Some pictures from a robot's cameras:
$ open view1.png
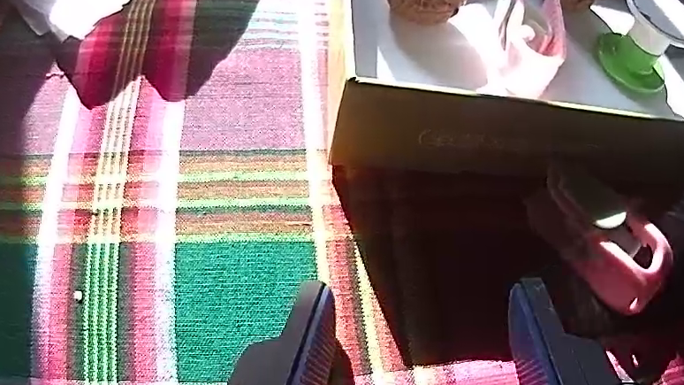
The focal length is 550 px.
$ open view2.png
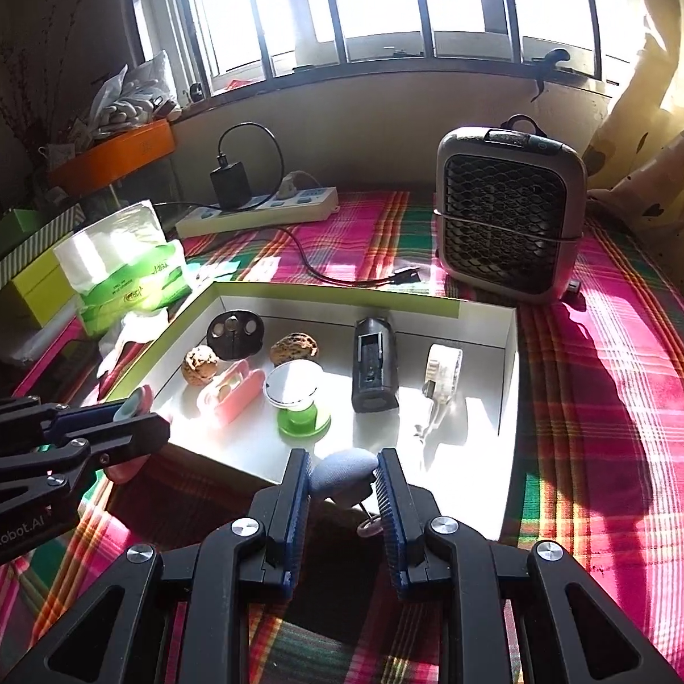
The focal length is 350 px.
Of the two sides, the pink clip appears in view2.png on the left.
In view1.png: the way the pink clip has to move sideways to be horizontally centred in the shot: left.
